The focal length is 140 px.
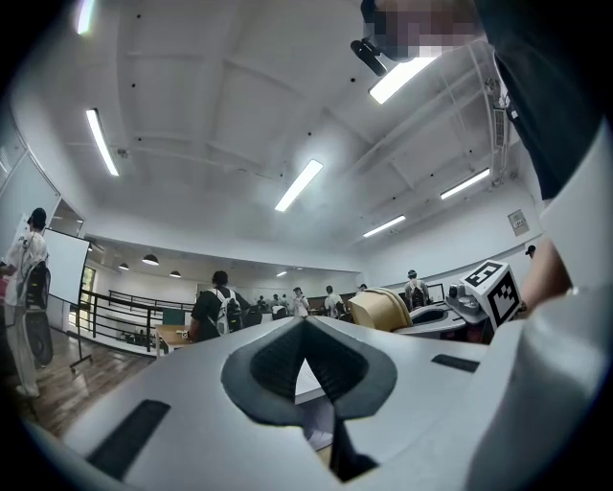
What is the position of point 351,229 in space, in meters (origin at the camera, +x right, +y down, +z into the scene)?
(1.646, -0.563, 4.873)

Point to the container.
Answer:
[380, 310]

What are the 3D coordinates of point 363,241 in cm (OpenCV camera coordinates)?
(234.8, -18.6, 553.2)

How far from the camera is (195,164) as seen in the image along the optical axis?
237.7 centimetres

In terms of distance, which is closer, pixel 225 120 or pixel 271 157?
pixel 225 120

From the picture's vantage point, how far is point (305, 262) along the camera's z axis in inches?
165.63

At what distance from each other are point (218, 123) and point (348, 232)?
4.712 m

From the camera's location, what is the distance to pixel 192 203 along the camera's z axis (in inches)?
114.58

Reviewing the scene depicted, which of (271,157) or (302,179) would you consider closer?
(302,179)

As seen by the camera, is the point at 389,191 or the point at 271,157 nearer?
the point at 271,157

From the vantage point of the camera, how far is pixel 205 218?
3025 millimetres

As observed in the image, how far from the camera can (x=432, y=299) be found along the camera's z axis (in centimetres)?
285.9

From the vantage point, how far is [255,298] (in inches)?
269.68

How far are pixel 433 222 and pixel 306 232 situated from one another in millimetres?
4118

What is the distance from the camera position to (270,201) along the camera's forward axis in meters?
3.626

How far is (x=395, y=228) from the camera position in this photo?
14.805ft

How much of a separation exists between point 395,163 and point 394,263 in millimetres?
3432

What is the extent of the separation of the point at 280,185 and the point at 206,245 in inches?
85.02
